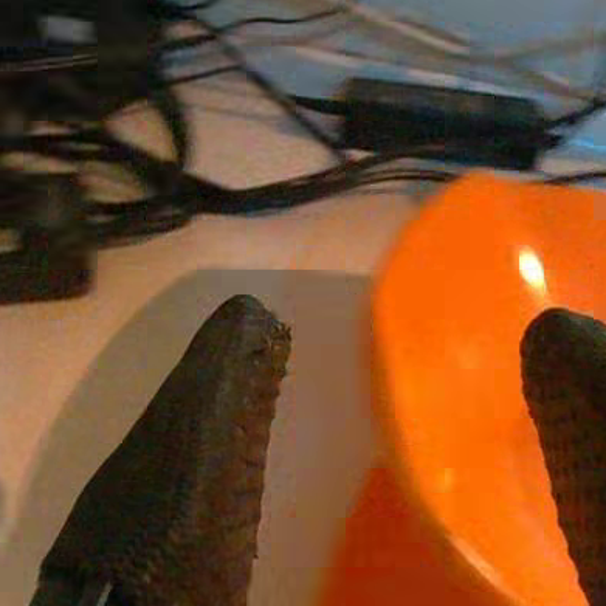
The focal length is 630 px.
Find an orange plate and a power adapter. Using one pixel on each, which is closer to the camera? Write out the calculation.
Orange plate: pixel (506, 267), depth ≈ 22.3 cm
Power adapter: pixel (475, 127), depth ≈ 40.6 cm
Compare the depths: 22.3 < 40.6
Answer: orange plate
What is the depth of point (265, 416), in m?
0.086
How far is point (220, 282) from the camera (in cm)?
28.7
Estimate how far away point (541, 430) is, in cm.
9.7
